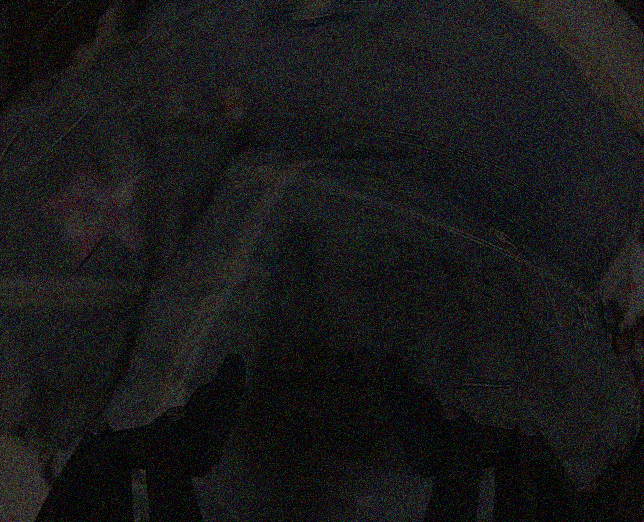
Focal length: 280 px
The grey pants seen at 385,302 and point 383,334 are 1.0 inches apart.
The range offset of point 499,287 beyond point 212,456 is 9.1 inches.
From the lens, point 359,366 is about 7.3 inches away.
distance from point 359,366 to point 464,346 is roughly 3.6 inches
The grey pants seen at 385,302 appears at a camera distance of 8.2 inches.
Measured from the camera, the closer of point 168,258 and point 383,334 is point 383,334.
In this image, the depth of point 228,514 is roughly 4.9 inches.
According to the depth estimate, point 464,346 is 7.9 inches from the camera.
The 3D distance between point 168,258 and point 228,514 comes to 8.7 inches.
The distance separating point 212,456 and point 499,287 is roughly 13.4 inches.
